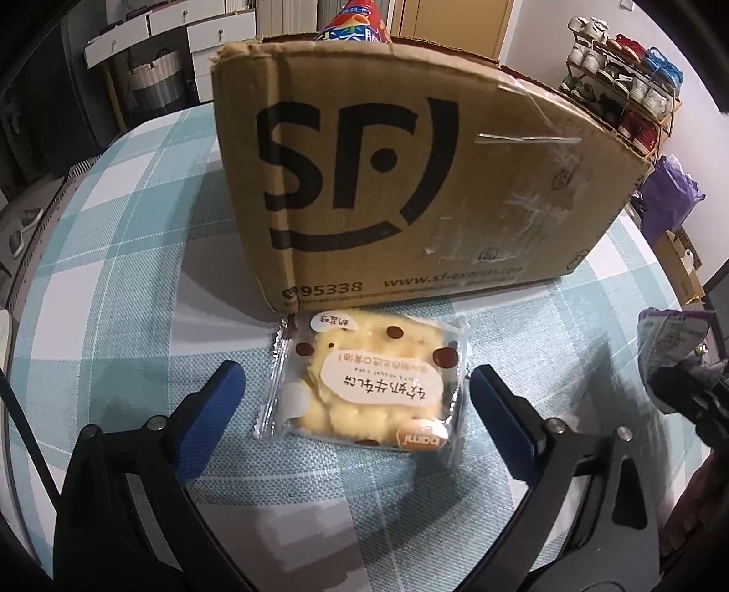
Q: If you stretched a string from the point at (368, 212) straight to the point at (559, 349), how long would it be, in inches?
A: 5.8 inches
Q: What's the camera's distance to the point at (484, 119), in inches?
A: 2.1 inches
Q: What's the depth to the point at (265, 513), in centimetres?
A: 8.7 centimetres
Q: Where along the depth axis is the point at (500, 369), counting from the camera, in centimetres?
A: 12.9 centimetres
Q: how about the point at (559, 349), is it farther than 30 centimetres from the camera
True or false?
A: False
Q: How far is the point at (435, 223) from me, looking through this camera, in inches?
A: 3.6 inches
